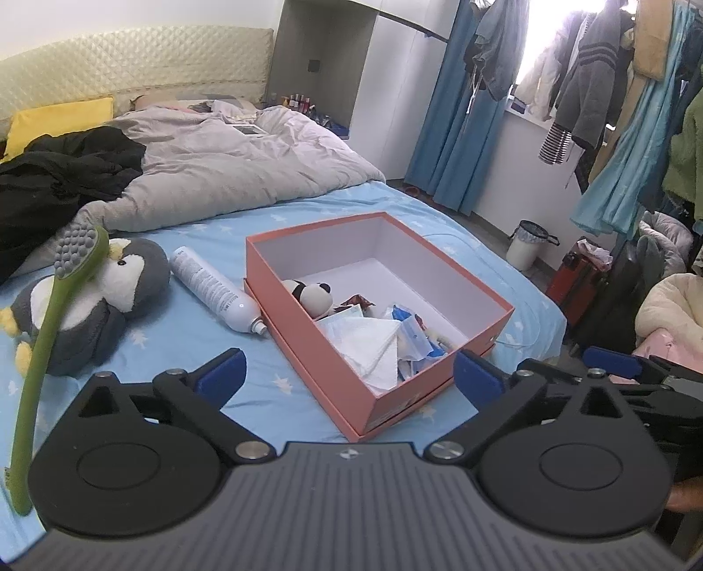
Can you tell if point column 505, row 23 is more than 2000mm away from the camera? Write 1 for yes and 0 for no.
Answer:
0
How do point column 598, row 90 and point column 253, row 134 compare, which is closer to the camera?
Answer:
point column 598, row 90
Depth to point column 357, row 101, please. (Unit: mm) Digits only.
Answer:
1876
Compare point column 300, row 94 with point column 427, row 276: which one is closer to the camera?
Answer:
point column 427, row 276
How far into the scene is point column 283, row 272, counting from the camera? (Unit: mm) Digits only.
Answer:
604
